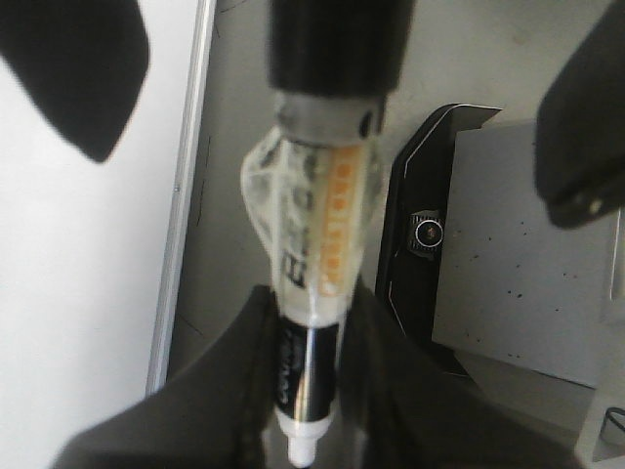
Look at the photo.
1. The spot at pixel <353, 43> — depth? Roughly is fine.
8 centimeters
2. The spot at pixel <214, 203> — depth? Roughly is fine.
106 centimeters
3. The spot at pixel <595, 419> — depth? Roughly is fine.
44 centimeters
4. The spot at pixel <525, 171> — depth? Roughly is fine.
64 centimeters
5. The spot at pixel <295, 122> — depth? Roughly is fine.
8 centimeters
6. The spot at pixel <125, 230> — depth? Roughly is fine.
35 centimeters
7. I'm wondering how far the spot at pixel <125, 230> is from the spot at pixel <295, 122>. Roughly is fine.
30 centimeters
